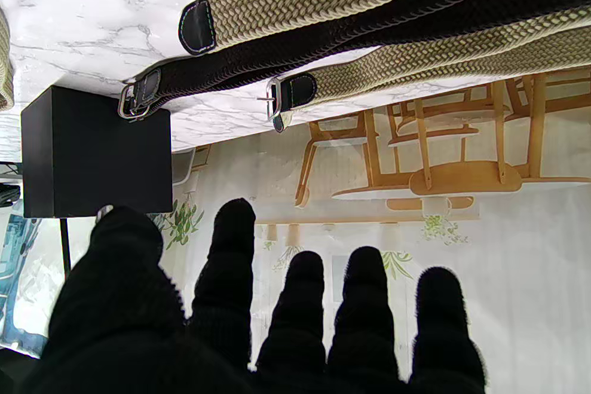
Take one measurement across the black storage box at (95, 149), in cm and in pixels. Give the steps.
Physical span ~ 13.5 cm
Opposite edges: (94, 94), (98, 209)
Span in the image = sqrt((98 - 94)**2 + (209 - 94)**2) = 115 px
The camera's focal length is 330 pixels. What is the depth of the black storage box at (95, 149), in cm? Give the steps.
Depth = focal length * physical span / span in the image = 330 * 13.5 / 115 = 38.7 cm
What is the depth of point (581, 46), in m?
0.26
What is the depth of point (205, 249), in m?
0.85
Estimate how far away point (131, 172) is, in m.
0.42
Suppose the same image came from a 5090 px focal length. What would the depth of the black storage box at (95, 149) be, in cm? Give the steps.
Depth = focal length * physical span / span in the image = 5090 * 13.5 / 115 = 597.5 cm
